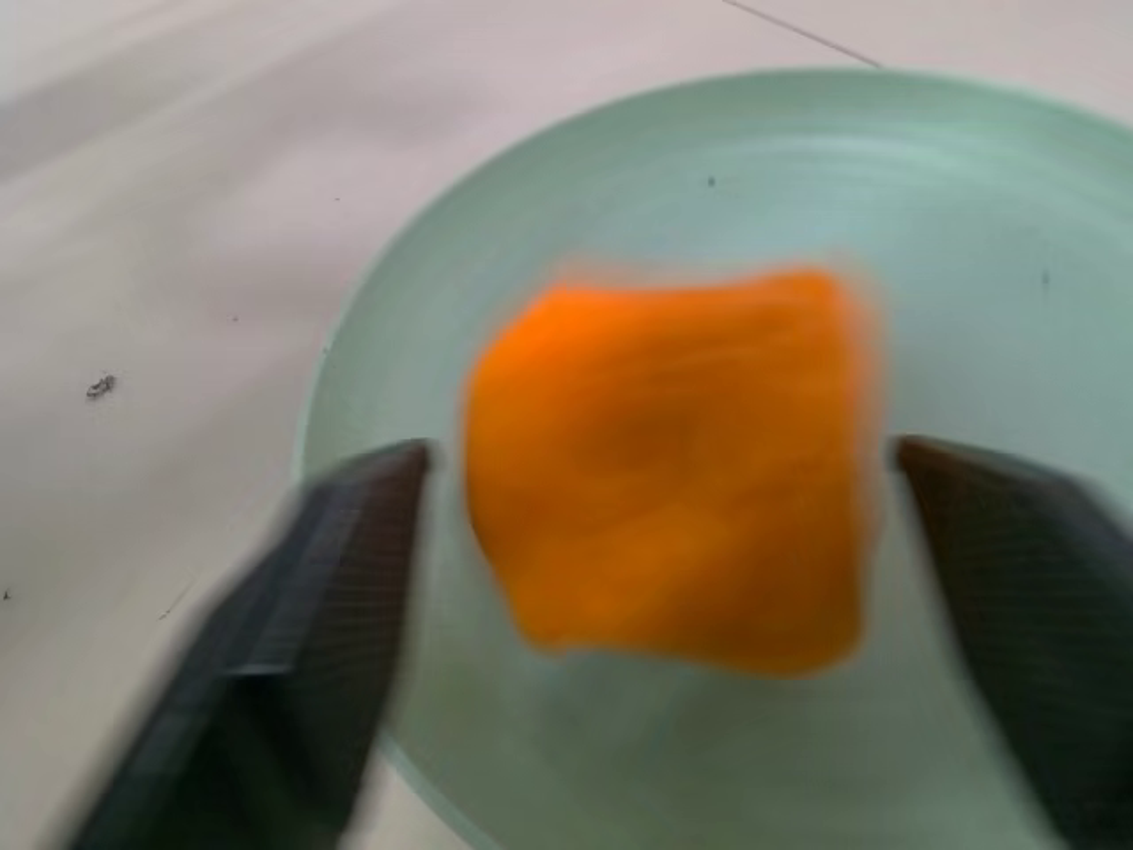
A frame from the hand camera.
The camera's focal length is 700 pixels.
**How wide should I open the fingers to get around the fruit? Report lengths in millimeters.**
I'd say 55 millimeters.

